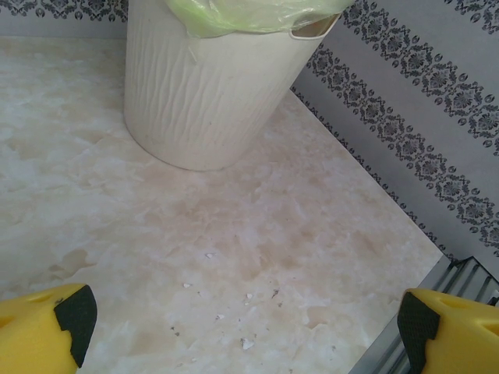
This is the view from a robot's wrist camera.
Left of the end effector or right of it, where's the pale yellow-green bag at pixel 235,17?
Left
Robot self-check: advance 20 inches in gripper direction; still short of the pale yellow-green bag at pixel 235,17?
No
